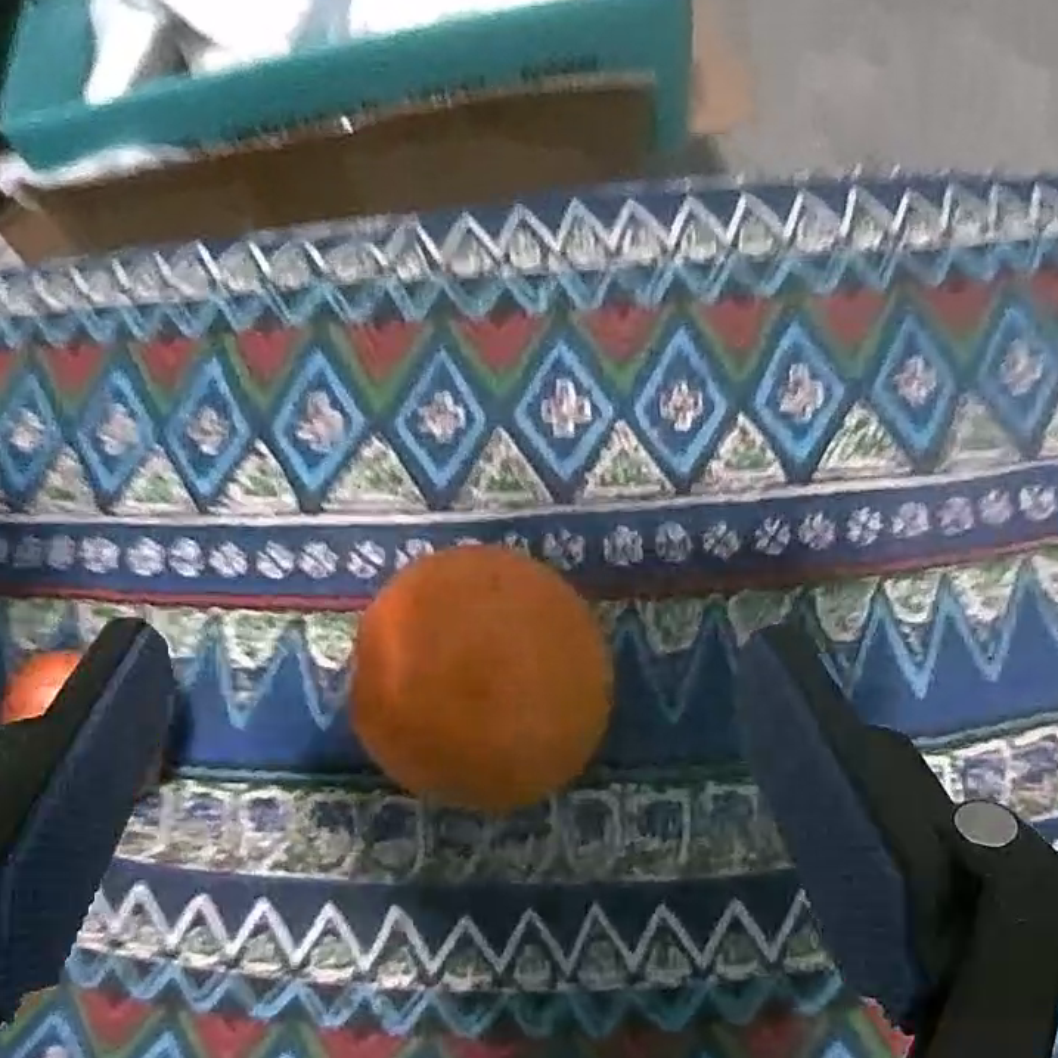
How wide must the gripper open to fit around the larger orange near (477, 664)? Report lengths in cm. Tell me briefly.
roughly 6.1 cm
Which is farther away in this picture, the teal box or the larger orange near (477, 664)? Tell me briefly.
It would be the teal box.
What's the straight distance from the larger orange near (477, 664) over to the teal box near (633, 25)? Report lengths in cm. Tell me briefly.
Close to 31.8 cm.
